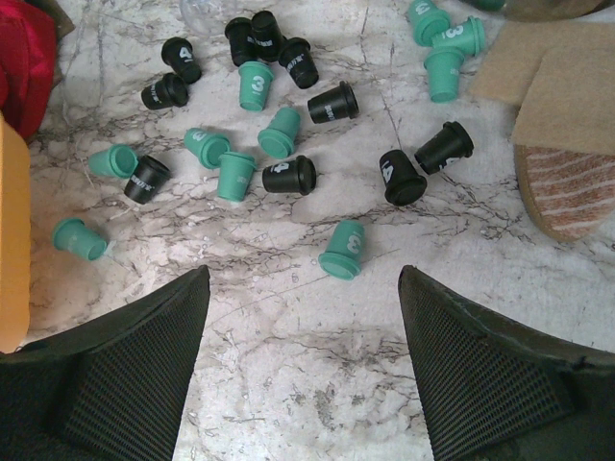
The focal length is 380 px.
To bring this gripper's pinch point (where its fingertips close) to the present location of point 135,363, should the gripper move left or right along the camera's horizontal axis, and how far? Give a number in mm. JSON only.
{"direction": "left", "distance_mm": 34}

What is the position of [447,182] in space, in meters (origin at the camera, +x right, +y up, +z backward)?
(0.122, 0.044, -0.336)

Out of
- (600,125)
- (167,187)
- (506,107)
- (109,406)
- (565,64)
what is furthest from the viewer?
(167,187)

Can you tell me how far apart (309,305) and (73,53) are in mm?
450

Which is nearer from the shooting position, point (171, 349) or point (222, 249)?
point (171, 349)

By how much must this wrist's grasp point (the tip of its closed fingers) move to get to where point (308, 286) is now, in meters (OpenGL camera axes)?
(0.005, -0.029, -0.182)

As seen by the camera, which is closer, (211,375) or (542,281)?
(542,281)

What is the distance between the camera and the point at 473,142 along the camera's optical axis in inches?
13.47

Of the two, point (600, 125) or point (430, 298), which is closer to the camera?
point (430, 298)

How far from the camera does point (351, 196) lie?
1.146 feet

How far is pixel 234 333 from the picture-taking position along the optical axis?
33.1 centimetres

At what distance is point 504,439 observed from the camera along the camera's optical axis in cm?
7.1

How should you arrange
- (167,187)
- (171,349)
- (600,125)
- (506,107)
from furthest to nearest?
(167,187) > (506,107) > (600,125) > (171,349)

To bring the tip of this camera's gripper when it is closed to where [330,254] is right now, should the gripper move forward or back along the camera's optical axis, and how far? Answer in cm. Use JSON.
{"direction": "forward", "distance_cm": 15.3}

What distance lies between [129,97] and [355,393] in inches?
15.87

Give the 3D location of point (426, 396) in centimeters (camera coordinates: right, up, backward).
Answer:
(3.6, -5.0, -11.5)

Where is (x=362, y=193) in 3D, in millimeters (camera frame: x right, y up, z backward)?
(49, 36, -348)

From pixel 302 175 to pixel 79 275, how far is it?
9.85 inches

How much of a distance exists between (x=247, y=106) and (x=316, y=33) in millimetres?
119

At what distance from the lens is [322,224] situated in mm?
346

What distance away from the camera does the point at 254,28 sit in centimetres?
38.2

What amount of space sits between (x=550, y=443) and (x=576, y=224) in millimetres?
289

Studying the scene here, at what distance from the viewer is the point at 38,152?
1.443 feet

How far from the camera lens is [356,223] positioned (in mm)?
319

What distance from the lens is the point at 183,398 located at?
11.8cm

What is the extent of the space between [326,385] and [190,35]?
0.42m

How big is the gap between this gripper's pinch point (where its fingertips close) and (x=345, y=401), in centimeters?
19.3
